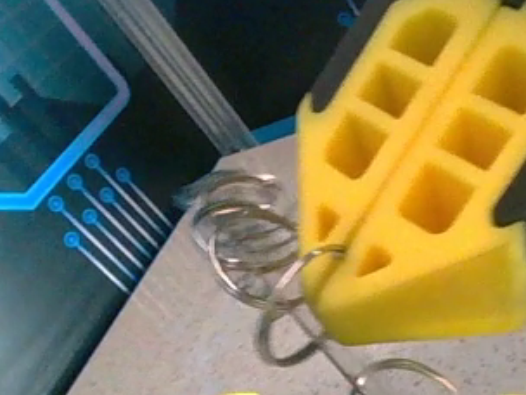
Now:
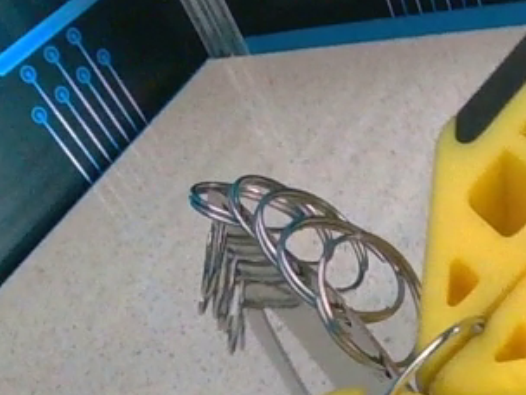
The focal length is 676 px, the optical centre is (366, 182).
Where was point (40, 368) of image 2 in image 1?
out of view
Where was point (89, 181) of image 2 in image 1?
[126, 291]
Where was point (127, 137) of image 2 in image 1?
[156, 244]
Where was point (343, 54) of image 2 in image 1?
hidden
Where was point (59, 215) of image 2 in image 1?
[104, 329]
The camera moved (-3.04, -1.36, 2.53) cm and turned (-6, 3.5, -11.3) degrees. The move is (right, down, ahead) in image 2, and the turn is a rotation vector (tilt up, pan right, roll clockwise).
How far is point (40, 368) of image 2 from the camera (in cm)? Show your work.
In image 1: out of view, so can't triangulate
Depth by eye ≈ 52.5 cm
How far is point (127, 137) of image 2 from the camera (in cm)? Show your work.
In image 1: (156, 244)
Lens distortion: small
With the camera's turn undone = (156, 244) rotated by (6, -3.5, 11.3) degrees = (109, 127)
Parallax in x = 109 − 127 = -18 px
Pixels from centre = 109 − 366 = -257 px
Depth = (focal length × move right − pixels from centre × move ahead) / parallax = (676 × (-3.04) − (-257) × 2.53) / (-18) = (-2055.04 − (-650.21)) / (-18) = -1404.83 / (-18) = 78.0 cm
